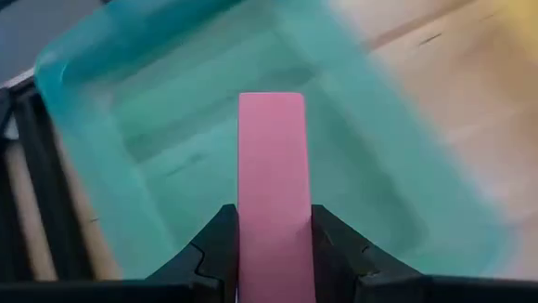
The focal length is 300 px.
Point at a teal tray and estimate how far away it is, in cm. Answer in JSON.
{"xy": [145, 73], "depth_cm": 26.6}
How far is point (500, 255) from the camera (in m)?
0.196
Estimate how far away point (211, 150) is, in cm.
24.5
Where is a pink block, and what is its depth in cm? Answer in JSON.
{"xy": [276, 289], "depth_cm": 8.6}
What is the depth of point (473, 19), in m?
0.217
